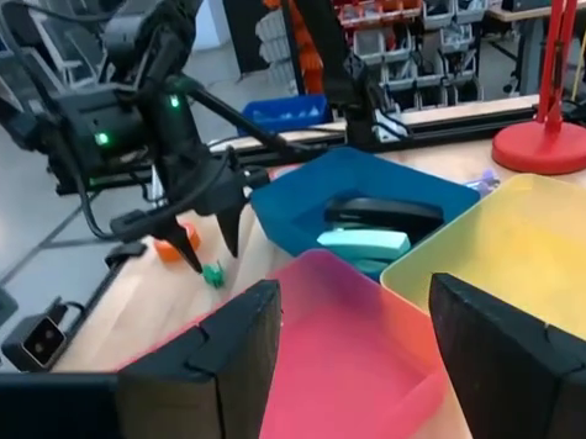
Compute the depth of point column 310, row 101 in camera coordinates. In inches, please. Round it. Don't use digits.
Ninety-seven inches.

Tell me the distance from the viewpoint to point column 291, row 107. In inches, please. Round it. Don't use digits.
Ninety-eight inches.

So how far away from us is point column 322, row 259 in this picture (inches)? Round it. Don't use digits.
Sixteen inches.

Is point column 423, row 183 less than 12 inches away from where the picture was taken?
No.

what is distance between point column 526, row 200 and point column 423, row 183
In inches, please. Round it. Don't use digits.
Five inches.

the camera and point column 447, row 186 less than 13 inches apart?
No.

